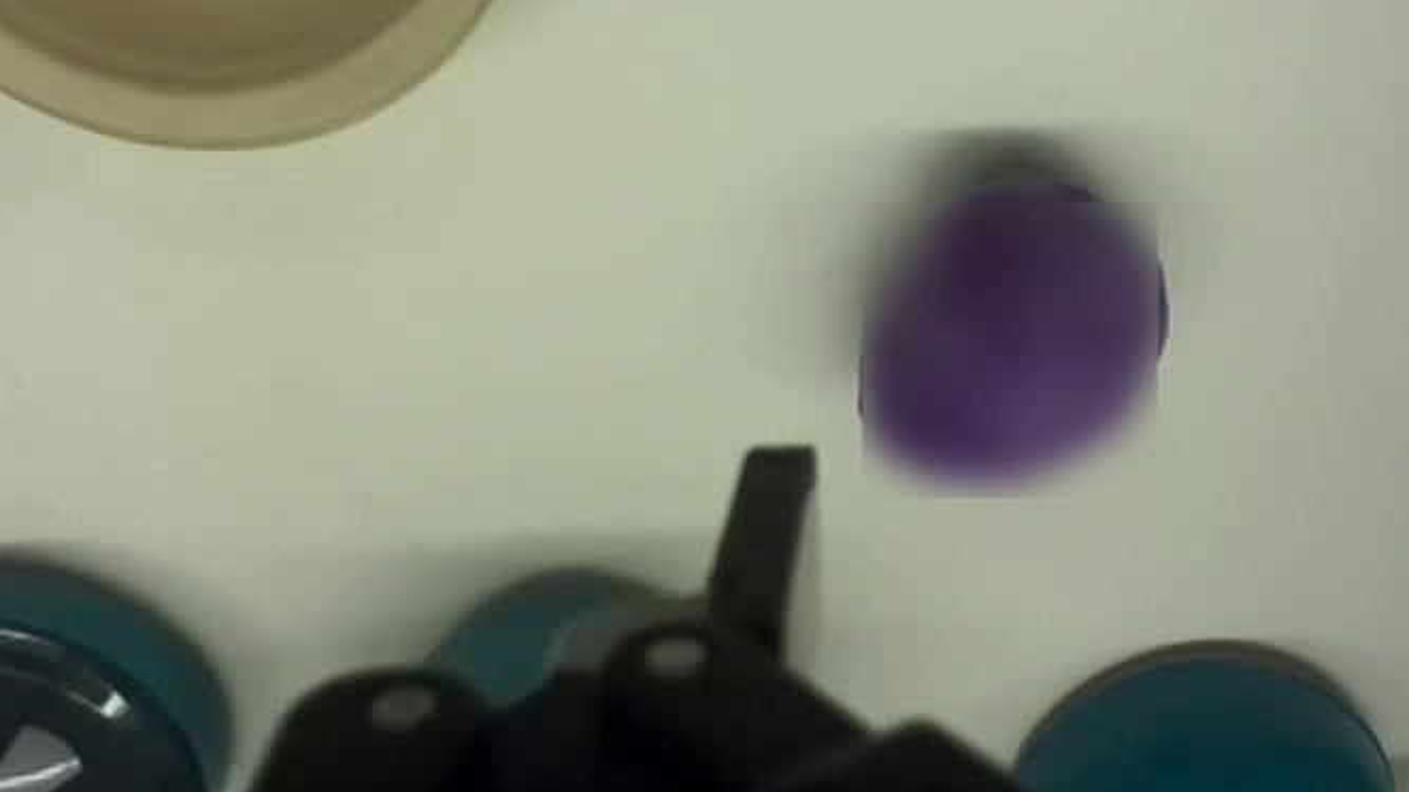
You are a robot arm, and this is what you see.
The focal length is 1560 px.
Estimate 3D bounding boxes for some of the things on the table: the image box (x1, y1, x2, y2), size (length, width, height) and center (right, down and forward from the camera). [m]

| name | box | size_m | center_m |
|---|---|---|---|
| purple round object | [862, 181, 1168, 481] | [0.077, 0.053, 0.072] | [0.073, -0.023, 0.386] |

